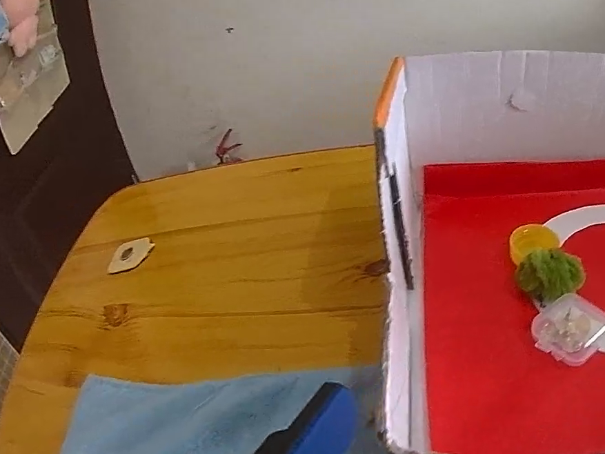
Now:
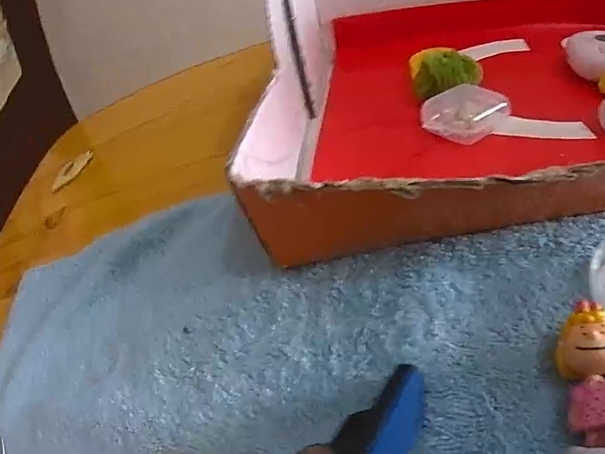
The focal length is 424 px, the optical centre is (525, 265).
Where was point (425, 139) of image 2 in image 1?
[535, 354]
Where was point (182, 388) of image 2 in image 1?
out of view
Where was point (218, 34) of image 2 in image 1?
[272, 82]
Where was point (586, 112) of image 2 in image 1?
out of view
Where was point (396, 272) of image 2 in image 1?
out of view
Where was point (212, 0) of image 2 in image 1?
[269, 45]
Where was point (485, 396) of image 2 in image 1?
out of view
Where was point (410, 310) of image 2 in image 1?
out of view
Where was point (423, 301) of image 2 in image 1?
out of view
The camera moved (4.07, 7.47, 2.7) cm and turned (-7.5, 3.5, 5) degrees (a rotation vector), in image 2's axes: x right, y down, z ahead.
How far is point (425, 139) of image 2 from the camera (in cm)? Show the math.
Same point in image 1: (535, 354)
Lens distortion: too large to triangulate
Estimated depth: about 19.1 cm
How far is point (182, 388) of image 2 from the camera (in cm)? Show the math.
Same point in image 1: out of view, so can't triangulate
Estimated depth: about 11.0 cm
